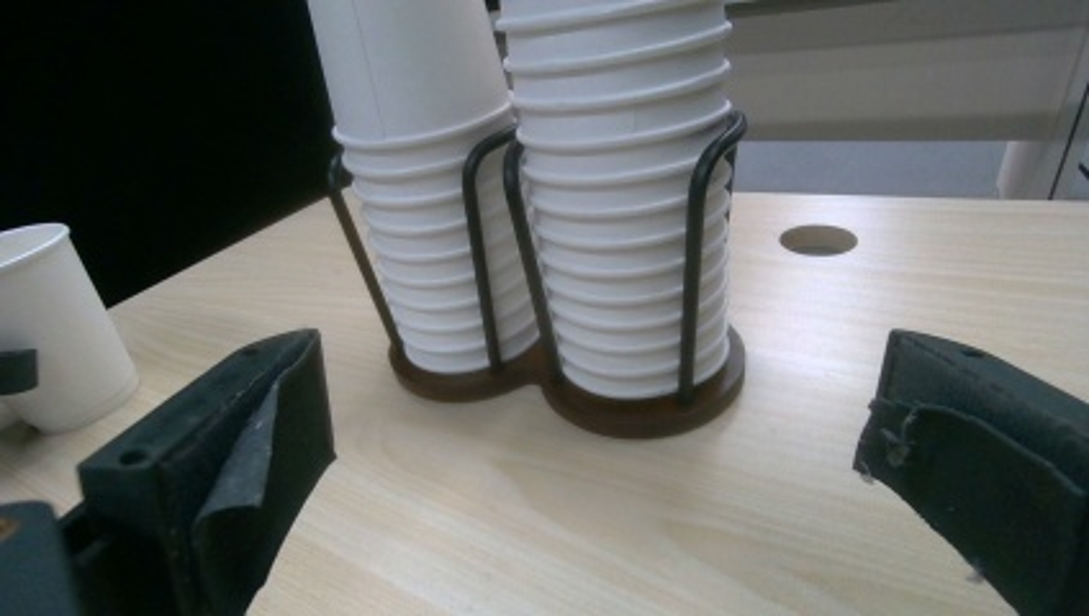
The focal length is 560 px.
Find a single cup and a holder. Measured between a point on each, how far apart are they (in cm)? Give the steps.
Single cup: pixel (50, 329), depth: about 31.5 cm
Holder: pixel (643, 411), depth: about 25.4 cm
Difference across the image: about 32.7 cm
Depth difference = 31.5 - 25.4 = 6.1 cm
Straight-line distance = sqrt(difference across the image^2 + depth difference^2) = sqrt(32.7^2 + 6.1^2) = 33.3 cm
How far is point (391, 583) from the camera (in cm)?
21.6
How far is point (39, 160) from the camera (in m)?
0.853
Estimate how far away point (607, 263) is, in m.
0.221
